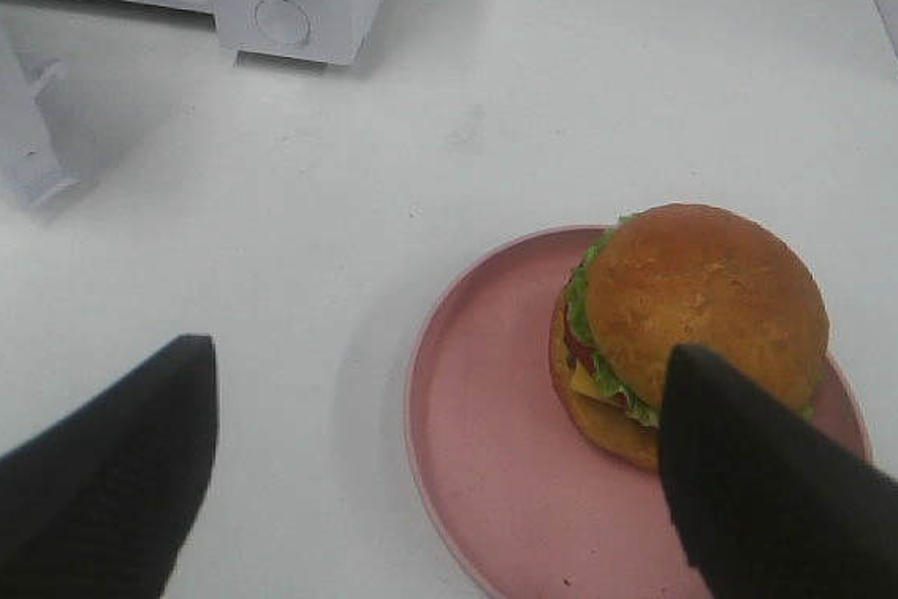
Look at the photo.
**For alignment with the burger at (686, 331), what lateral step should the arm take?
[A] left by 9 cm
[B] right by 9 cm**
[B]

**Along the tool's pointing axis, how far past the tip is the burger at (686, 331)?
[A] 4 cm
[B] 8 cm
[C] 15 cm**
[C]

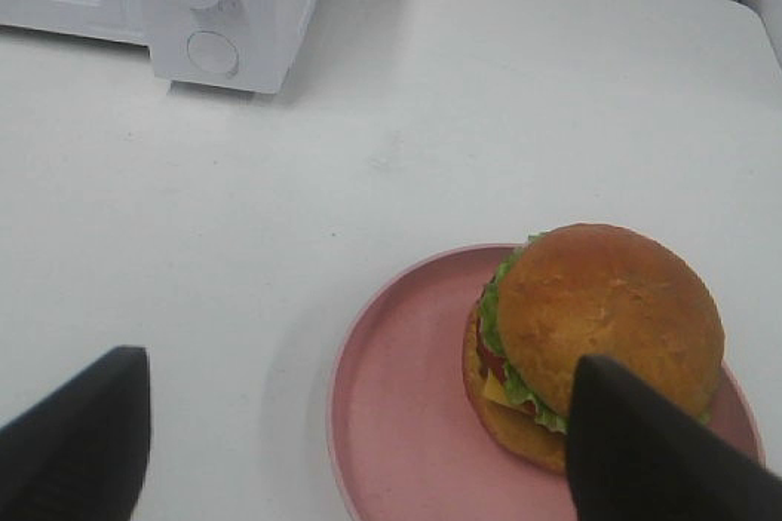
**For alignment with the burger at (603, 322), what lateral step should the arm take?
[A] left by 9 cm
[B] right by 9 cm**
[B]

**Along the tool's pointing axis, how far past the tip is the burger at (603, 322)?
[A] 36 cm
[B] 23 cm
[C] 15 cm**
[C]

